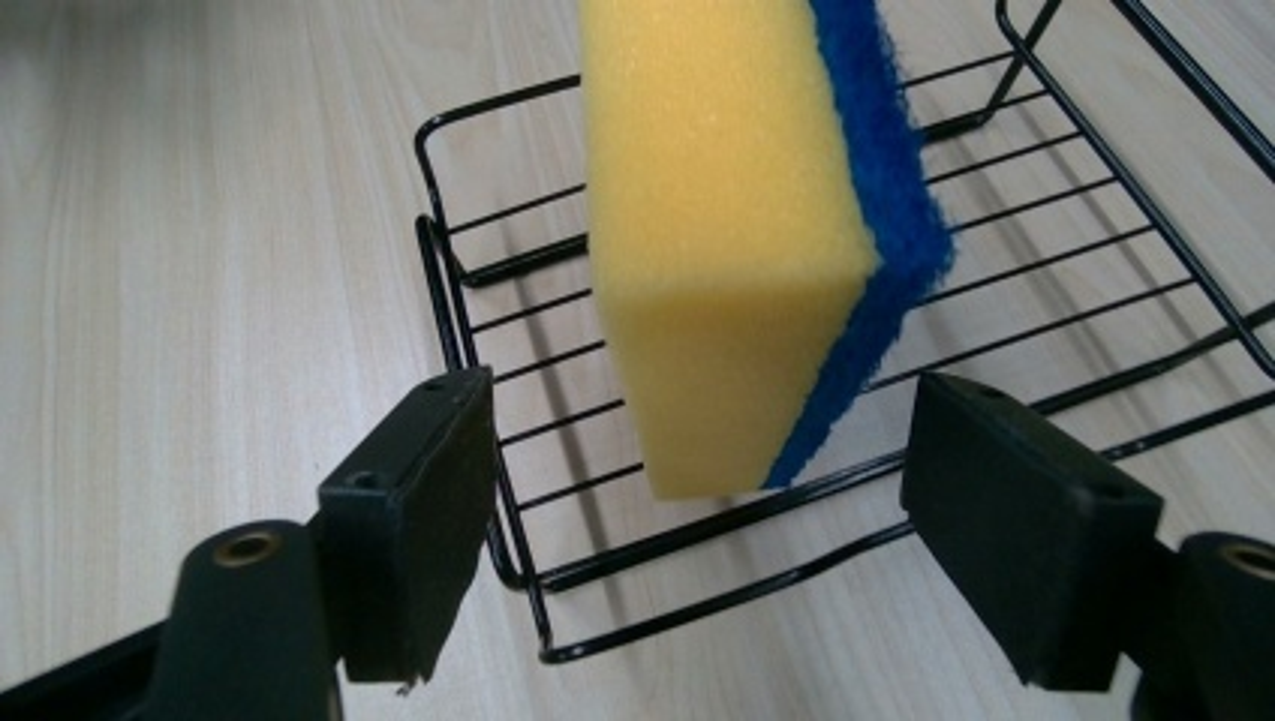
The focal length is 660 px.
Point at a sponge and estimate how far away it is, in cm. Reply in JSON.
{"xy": [771, 244], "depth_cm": 6.2}
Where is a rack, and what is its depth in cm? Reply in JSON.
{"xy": [572, 509], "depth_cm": 19.6}
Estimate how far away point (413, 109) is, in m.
0.26
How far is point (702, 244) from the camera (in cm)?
6.2
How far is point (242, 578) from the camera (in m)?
0.06
